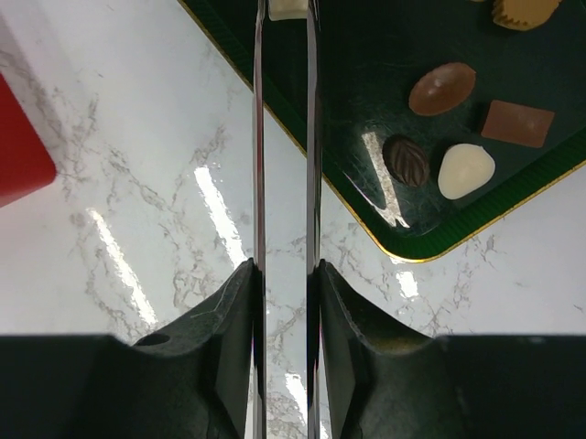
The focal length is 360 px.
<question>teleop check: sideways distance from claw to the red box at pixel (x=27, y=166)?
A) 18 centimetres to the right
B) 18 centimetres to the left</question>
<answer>B</answer>
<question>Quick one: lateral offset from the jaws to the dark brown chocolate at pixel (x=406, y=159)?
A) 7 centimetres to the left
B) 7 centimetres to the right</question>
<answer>B</answer>
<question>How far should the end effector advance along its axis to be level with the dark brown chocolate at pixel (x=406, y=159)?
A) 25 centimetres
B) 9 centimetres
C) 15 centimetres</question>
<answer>B</answer>
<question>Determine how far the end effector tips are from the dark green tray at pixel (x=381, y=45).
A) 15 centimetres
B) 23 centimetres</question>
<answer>A</answer>
